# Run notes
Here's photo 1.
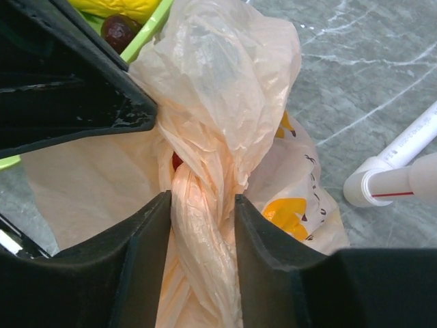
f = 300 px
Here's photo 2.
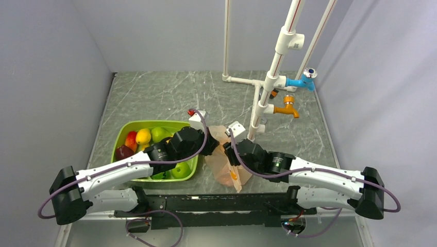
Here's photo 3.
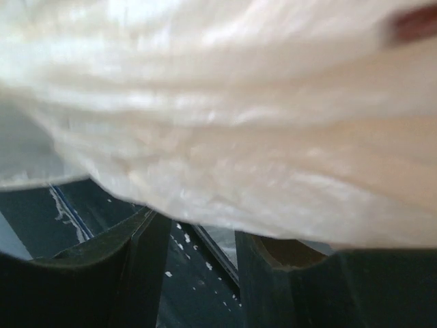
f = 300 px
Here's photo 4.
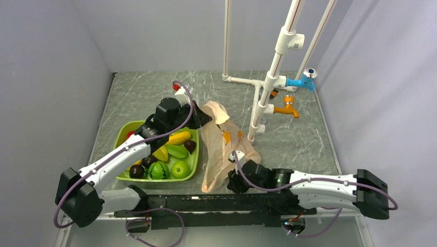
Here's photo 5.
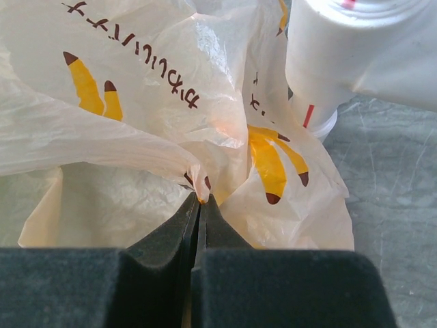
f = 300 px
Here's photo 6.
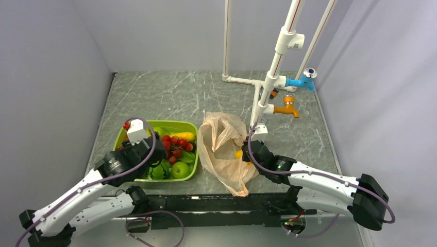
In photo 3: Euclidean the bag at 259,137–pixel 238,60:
3.5 centimetres
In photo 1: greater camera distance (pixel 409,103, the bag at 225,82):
Pixel 409,103
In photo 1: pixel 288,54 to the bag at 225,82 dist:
3.9 centimetres
